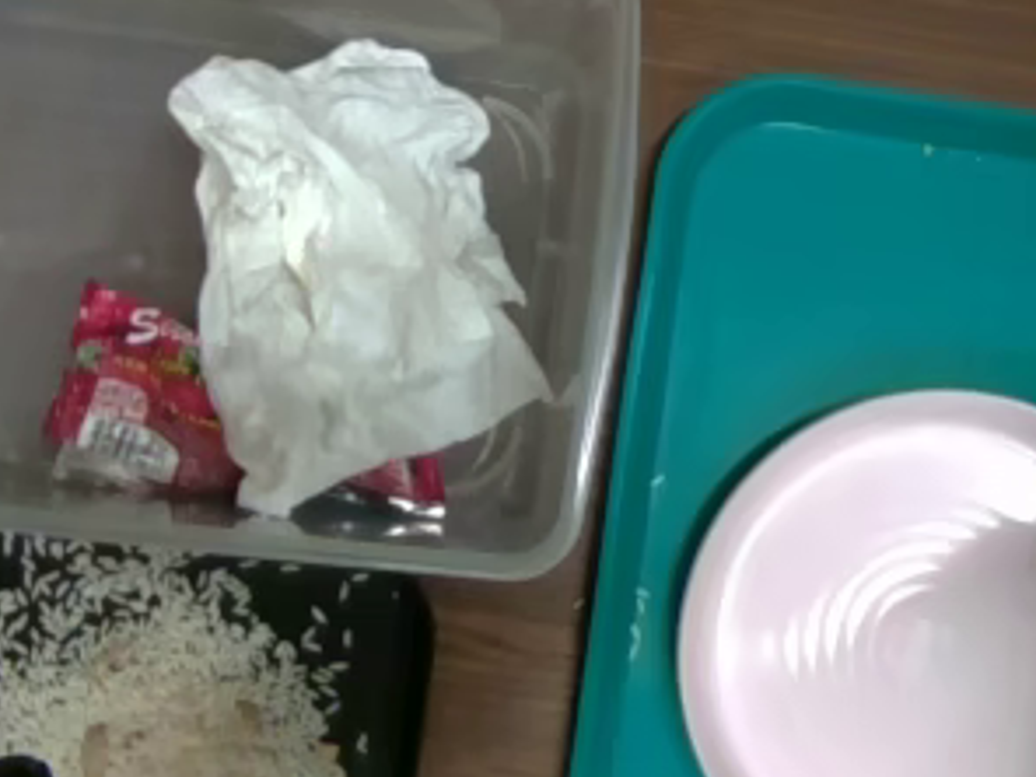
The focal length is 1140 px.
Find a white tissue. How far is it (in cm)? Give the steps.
Pixel: (369, 362)
Endpoints: (306, 69), (391, 455)
Size in pixels = √((391 − 306)² + (455 − 69)²) = 395 px
Real size ≈ 13.5 cm
Distance from the camera = focal length × real size / size in pixels = 1140 × 13.5 / 395 = 39.0 cm
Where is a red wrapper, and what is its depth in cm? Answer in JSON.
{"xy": [134, 432], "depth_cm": 37.6}
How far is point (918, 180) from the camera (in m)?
0.432
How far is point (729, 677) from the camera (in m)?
0.411
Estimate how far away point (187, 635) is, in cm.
40.3
